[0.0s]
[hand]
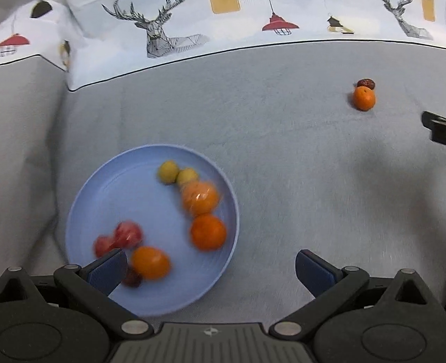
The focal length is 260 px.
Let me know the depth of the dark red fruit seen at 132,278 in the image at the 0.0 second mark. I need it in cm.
Its depth is about 24.3 cm.

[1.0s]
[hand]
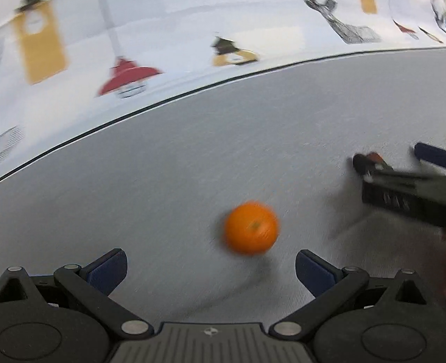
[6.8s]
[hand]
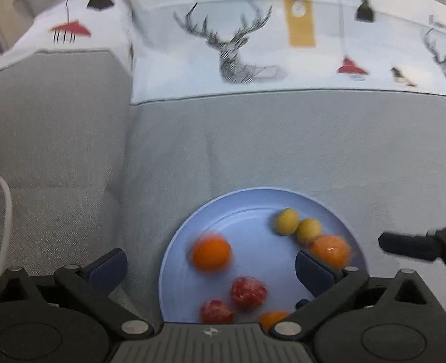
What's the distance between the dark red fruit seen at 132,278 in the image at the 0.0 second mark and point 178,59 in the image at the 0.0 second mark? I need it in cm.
Roughly 38.4 cm in a straight line.

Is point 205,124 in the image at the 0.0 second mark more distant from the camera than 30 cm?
Yes

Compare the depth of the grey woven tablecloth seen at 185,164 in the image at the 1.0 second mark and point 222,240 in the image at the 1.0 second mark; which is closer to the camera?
That would be point 222,240 in the image at the 1.0 second mark.

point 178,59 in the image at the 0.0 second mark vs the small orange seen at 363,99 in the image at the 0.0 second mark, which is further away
Point 178,59 in the image at the 0.0 second mark is deeper.

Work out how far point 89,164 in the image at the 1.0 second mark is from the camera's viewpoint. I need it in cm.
Its depth is about 22.5 cm.

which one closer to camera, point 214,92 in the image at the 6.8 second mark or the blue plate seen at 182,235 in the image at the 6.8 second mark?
Pretty sure it's the blue plate seen at 182,235 in the image at the 6.8 second mark.

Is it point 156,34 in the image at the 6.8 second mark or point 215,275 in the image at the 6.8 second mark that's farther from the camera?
Point 156,34 in the image at the 6.8 second mark, it's more distant.

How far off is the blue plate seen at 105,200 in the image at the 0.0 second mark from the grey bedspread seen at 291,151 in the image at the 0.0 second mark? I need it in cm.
Best guess: 24.1 cm.

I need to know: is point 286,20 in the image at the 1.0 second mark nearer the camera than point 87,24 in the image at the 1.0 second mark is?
No

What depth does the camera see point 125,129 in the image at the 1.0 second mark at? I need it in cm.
Maybe 24.7 cm.

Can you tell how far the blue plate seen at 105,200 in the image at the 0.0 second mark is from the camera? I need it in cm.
29.7 cm from the camera.

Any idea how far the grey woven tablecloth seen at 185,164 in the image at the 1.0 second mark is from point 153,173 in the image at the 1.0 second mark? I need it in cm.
About 2.9 cm, straight-line.

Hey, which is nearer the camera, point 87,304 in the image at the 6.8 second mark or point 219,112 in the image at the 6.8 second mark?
Point 87,304 in the image at the 6.8 second mark is closer.

